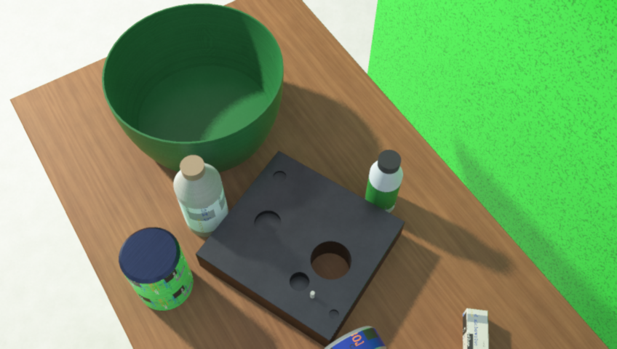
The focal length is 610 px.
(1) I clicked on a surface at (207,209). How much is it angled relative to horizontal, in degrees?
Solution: 90°
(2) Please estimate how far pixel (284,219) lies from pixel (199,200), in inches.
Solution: 4.9 inches
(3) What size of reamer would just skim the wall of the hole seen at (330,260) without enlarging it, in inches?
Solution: 2.2 inches
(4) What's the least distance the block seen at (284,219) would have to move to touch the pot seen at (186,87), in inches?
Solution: 1.1 inches
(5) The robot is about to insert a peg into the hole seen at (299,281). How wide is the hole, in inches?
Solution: 1.0 inches
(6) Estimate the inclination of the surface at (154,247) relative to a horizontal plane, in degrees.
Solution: 0°
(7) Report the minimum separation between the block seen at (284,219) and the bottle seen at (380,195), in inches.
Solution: 0.3 inches
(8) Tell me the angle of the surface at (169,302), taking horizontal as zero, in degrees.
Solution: 90°
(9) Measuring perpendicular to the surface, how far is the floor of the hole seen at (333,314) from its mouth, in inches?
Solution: 0.2 inches
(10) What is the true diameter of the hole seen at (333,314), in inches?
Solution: 0.5 inches
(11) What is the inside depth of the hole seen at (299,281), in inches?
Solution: 0.6 inches
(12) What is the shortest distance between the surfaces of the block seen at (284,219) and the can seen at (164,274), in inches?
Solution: 0.6 inches
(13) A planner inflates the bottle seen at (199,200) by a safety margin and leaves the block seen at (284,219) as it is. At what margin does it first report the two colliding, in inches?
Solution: 0.2 inches
